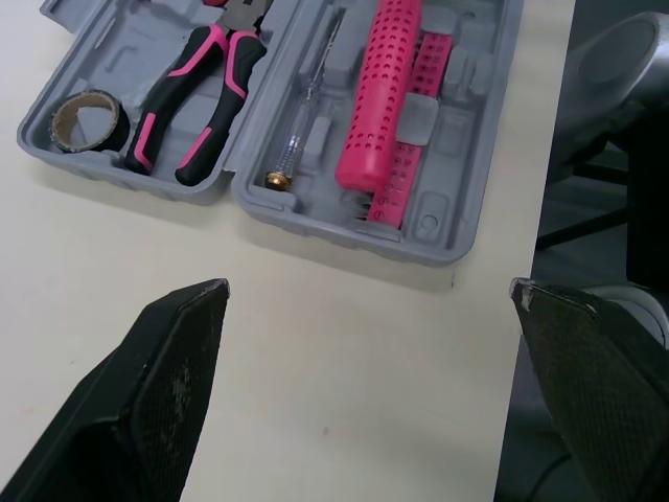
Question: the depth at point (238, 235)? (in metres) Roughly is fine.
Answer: Around 0.21 metres.

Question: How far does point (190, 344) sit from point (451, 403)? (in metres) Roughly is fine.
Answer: Somewhere around 0.14 metres.

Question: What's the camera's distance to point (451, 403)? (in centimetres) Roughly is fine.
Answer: Its depth is about 18 centimetres.

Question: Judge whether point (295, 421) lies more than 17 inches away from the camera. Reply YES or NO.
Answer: NO

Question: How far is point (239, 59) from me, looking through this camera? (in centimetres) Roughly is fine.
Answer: Roughly 24 centimetres.

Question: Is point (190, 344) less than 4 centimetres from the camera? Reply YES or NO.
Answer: NO

